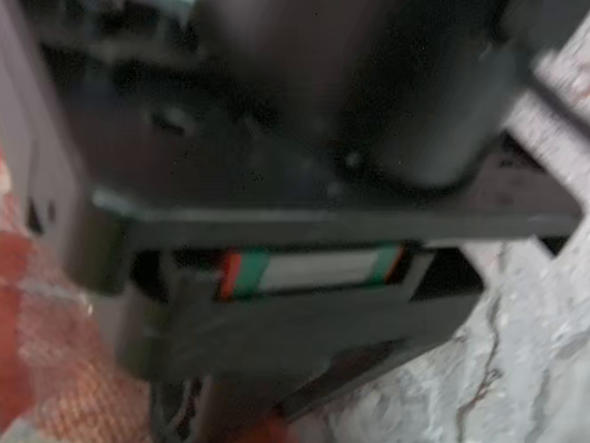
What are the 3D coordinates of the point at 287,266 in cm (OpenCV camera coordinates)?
(0.0, 0.6, 8.5)

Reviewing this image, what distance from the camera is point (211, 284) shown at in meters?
0.080

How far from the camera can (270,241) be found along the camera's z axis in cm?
8.0

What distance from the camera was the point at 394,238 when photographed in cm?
9.0

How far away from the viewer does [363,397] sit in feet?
0.625

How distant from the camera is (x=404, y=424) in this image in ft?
0.587

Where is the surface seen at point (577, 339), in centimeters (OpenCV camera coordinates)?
(8.3, 3.3, 16.2)

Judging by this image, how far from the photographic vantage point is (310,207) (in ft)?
0.264

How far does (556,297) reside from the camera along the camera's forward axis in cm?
17.1

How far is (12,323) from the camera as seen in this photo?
0.171m

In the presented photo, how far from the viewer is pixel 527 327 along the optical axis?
17.2 cm
